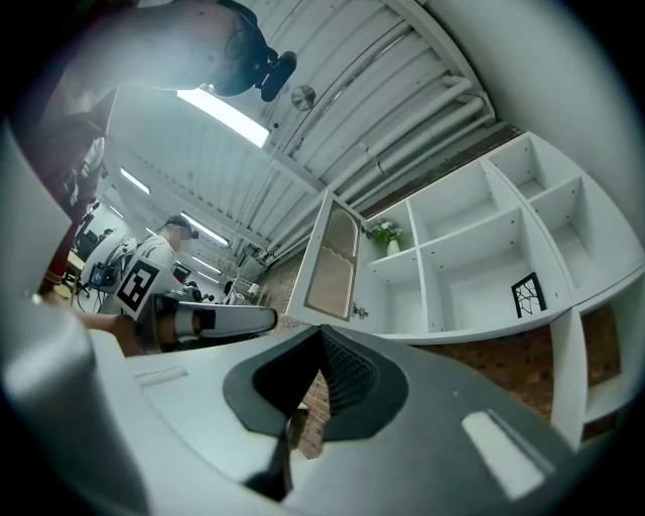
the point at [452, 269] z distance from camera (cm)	56.7
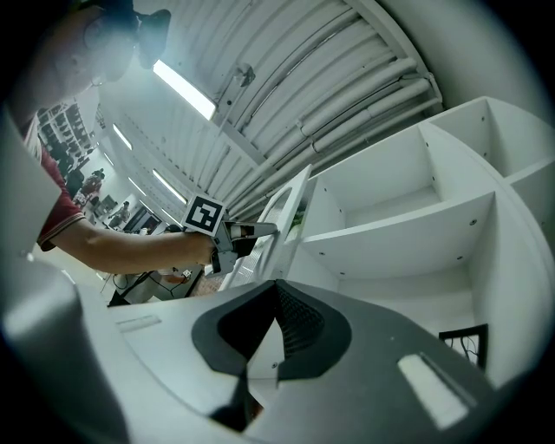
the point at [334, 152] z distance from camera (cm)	93.4
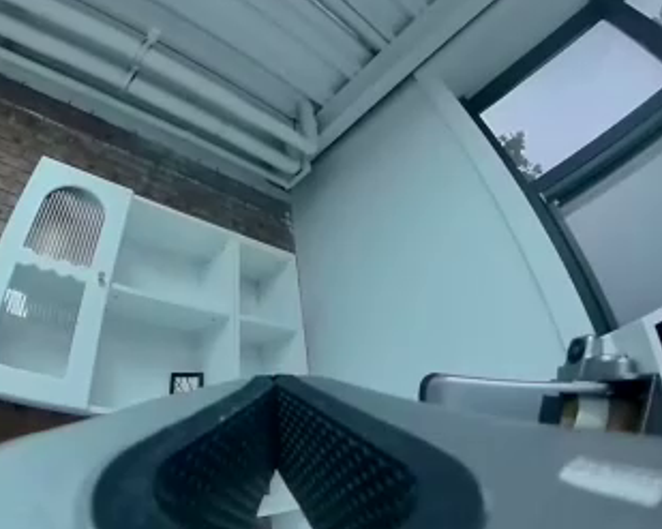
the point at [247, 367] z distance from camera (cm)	120.1
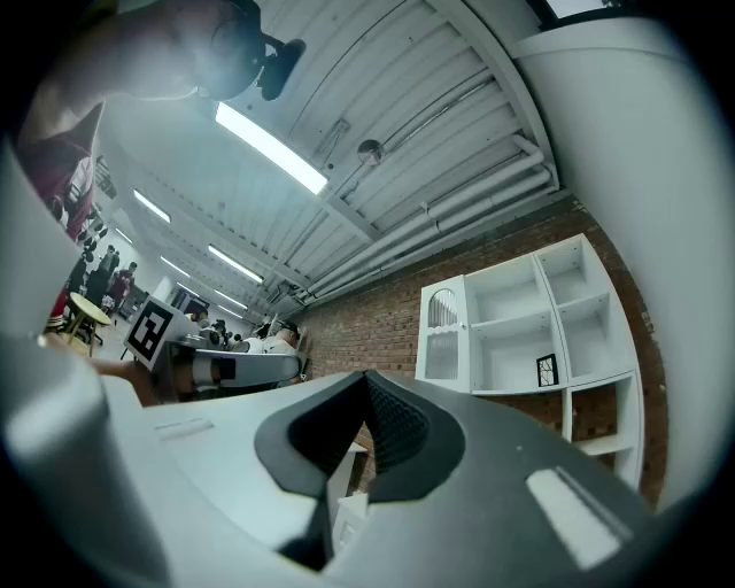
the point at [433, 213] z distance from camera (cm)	127.1
